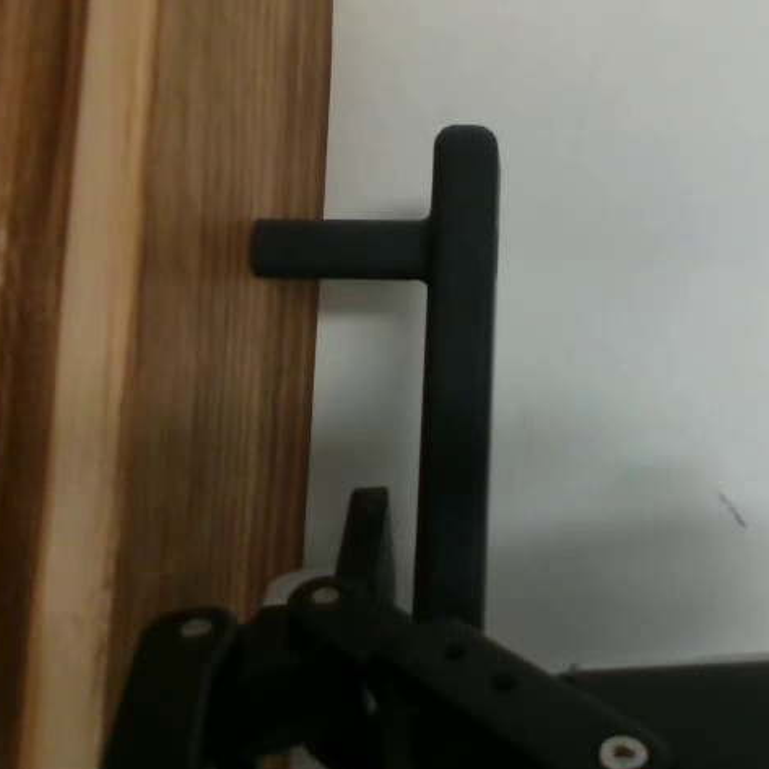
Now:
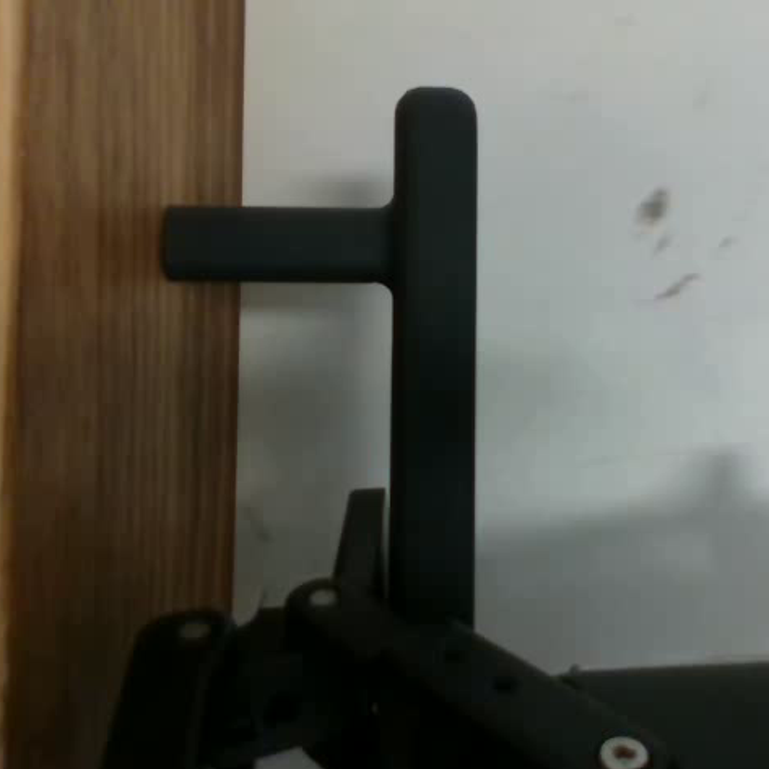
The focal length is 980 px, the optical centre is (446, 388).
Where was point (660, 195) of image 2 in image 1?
out of view
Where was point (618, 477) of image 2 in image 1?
out of view
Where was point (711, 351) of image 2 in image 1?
out of view
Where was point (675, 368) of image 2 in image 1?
out of view
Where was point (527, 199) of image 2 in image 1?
out of view
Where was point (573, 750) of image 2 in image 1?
on the gripper
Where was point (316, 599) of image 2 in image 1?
on the gripper
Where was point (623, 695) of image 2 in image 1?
on the gripper
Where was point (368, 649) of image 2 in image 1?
on the gripper
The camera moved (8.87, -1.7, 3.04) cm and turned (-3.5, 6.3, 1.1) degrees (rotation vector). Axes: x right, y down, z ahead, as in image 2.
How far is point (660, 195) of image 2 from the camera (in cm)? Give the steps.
Match in image 1: out of view, so can't triangulate
Estimated depth ~ 23.2 cm
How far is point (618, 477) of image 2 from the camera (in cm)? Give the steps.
Match in image 1: out of view, so can't triangulate
Estimated depth ~ 22.7 cm
